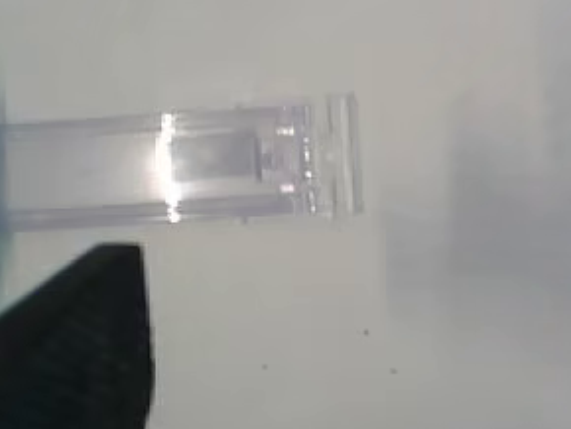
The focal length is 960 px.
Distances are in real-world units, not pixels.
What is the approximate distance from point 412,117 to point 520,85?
0.120ft

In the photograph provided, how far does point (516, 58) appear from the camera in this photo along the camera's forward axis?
30.2cm

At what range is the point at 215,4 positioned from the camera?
313mm

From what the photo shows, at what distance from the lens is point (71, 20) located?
31.9cm

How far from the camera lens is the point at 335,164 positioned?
31.1 centimetres

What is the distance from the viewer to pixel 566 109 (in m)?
0.30

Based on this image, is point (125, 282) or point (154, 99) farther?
point (154, 99)

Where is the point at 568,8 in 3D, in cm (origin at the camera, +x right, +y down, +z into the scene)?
(9.1, -6.6, 29.9)

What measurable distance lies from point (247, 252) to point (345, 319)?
0.04m

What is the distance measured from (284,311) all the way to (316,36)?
3.51 inches

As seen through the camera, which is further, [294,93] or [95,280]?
[294,93]

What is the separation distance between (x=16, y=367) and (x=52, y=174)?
236 millimetres

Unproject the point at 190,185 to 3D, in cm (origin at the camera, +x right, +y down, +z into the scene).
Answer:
(-3.0, -0.9, 31.8)

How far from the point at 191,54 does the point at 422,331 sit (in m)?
0.12

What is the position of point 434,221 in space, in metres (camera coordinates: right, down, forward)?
(0.048, 0.003, 0.308)

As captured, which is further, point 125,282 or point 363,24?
point 363,24

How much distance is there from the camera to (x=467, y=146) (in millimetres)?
305

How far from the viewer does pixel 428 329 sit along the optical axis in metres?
0.31

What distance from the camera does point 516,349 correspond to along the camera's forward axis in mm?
307

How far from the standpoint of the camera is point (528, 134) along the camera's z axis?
303 mm

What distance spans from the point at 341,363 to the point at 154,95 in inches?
4.13
